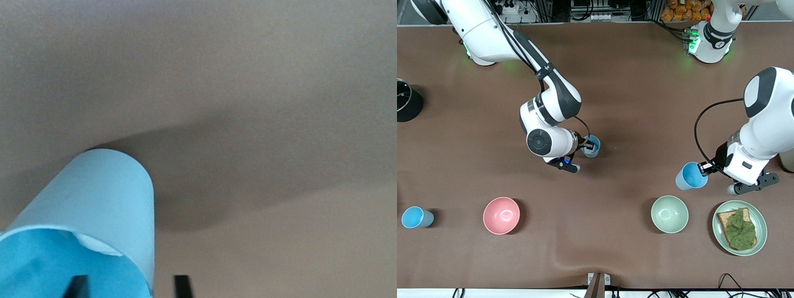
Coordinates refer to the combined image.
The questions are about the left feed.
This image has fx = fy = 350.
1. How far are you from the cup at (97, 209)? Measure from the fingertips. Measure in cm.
It measures 4.5cm.
